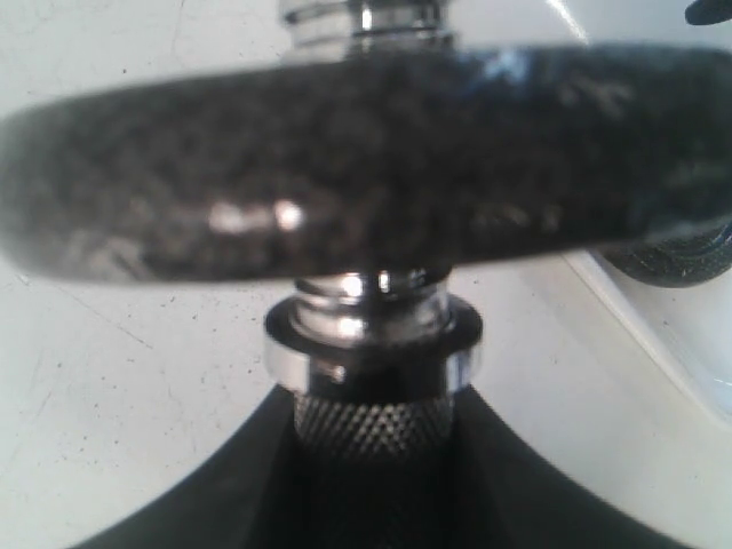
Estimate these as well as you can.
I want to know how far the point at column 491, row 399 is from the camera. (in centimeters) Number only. 19.3
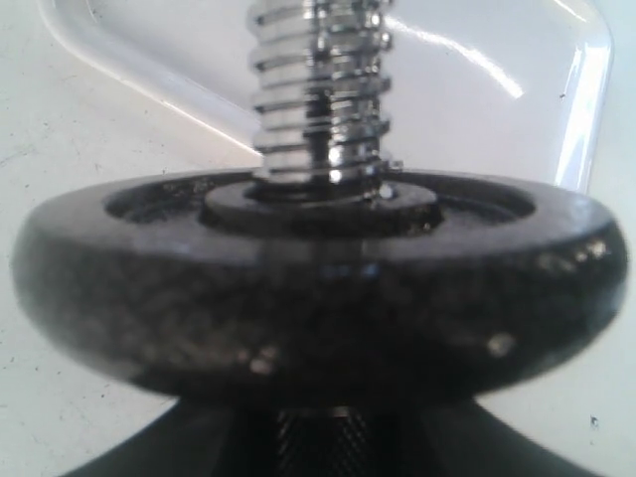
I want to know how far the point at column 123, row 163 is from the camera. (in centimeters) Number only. 19.0
